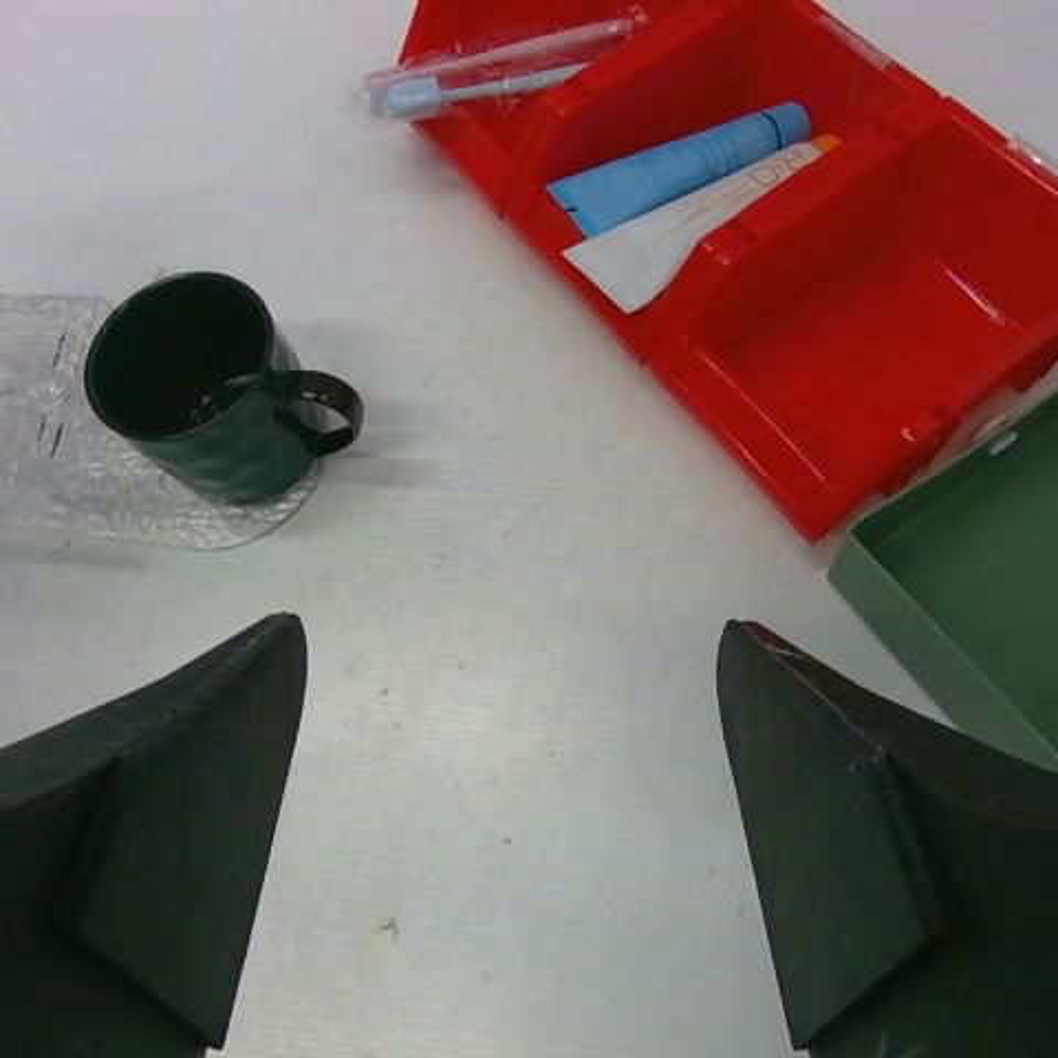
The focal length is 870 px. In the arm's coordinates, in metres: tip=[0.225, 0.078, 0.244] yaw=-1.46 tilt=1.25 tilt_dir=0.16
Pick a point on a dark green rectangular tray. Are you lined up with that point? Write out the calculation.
Dark green rectangular tray: at (1017, 578)
Where the gripper would land if lowered straight down: (591, 780)
Offset right in the image ≈ 0.194 m
Offset up in the image ≈ 0.085 m
Image right, in the arm's axes = (cos(yaw), sin(yaw)) = (cos(-1.46), sin(-1.46)) = (0.111, -0.994)
Image up, in the arm's axes = (-sin(yaw), cos(yaw)) = (0.994, 0.111)
Move = offset right × image right + offset up × image up = 0.194 × (0.111, -0.994) + 0.085 × (0.994, 0.111) = (0.106, -0.183) m
Goal = tip + move = (0.225, 0.078) + (0.106, -0.183) = (0.331, -0.105) m
Distance to move = √(0.106² + (-0.183)²) = 0.211 m
Lined up (within 0.02 m)? 0.211 ≥ 0.02, so no
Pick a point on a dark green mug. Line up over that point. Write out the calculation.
Dark green mug: at (192, 373)
Where the gripper would land if lowered straight down: (591, 780)
Offset right in the image ≈ -0.198 m
Offset up in the image ≈ 0.200 m
Image right, in the arm's axes = (cos(yaw), sin(yaw)) = (cos(-1.46), sin(-1.46)) = (0.111, -0.994)
Image up, in the arm's axes = (-sin(yaw), cos(yaw)) = (0.994, 0.111)
Move = offset right × image right + offset up × image up = -0.198 × (0.111, -0.994) + 0.200 × (0.994, 0.111) = (0.177, 0.219) m
Goal = tip + move = (0.225, 0.078) + (0.177, 0.219) = (0.402, 0.297) m
Distance to move = √(0.177² + 0.219²) = 0.282 m
Already lined up (within 0.02 m)? 0.282 ≥ 0.02, so no
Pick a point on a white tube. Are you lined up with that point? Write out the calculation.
White tube: at (633, 258)
Where the gripper would land if lowered straight down: (591, 780)
Offset right in the image ≈ 0.029 m
Offset up in the image ≈ 0.236 m
Image right, in the arm's axes = (cos(yaw), sin(yaw)) = (cos(-1.46), sin(-1.46)) = (0.111, -0.994)
Image up, in the arm's axes = (-sin(yaw), cos(yaw)) = (0.994, 0.111)
Move = offset right × image right + offset up × image up = 0.029 × (0.111, -0.994) + 0.236 × (0.994, 0.111) = (0.238, -0.003) m
Goal = tip + move = (0.225, 0.078) + (0.238, -0.003) = (0.463, 0.075) m
Distance to move = √(0.238² + (-0.003)²) = 0.238 m
Lined up (within 0.02 m)? 0.238 ≥ 0.02, so no
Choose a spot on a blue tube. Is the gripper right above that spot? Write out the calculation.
Blue tube: at (624, 188)
Where the gripper would land if lowered straight down: (591, 780)
Offset right in the image ≈ 0.027 m
Offset up in the image ≈ 0.287 m
Image right, in the arm's axes = (cos(yaw), sin(yaw)) = (cos(-1.46), sin(-1.46)) = (0.111, -0.994)
Image up, in the arm's axes = (-sin(yaw), cos(yaw)) = (0.994, 0.111)
Move = offset right × image right + offset up × image up = 0.027 × (0.111, -0.994) + 0.287 × (0.994, 0.111) = (0.288, 0.005) m
Goal = tip + move = (0.225, 0.078) + (0.288, 0.005) = (0.513, 0.083) m
Distance to move = √(0.288² + 0.005²) = 0.288 m
Lined up (within 0.02 m)? 0.288 ≥ 0.02, so no
